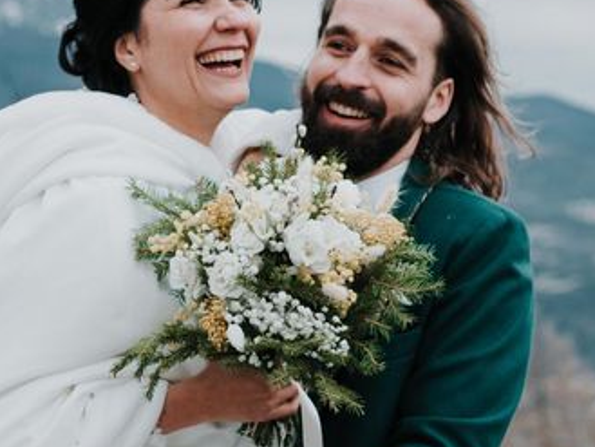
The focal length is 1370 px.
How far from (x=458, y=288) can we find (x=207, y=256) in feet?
2.12

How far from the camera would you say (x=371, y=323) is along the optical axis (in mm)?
2209

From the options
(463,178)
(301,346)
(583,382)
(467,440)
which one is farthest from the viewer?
(583,382)

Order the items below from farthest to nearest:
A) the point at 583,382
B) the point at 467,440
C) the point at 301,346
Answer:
the point at 583,382 > the point at 467,440 > the point at 301,346

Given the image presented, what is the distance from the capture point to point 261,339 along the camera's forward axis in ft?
6.85

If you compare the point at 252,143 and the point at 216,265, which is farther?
the point at 252,143

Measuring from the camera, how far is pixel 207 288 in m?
2.16

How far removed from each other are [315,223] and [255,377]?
1.13ft

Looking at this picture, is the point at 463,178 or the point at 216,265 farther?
the point at 463,178

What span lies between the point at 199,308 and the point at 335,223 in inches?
9.9

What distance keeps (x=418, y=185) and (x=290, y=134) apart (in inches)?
11.5

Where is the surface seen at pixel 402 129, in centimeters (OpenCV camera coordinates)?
(22, -19, 284)

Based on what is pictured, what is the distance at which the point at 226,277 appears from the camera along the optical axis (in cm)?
208

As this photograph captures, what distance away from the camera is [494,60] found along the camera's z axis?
10.1ft

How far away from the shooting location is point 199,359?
7.75 ft

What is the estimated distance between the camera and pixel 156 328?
232 centimetres

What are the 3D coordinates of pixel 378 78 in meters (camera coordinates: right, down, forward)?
(0.17, -0.30, 2.82)

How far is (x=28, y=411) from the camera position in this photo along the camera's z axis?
2.28 meters

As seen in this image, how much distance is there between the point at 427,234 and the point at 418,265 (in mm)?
362

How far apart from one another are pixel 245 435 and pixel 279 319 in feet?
1.45

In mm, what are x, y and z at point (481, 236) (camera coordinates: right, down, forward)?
(352, 24, 2636)

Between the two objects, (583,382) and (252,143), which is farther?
(583,382)

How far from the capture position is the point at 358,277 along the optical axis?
2221mm
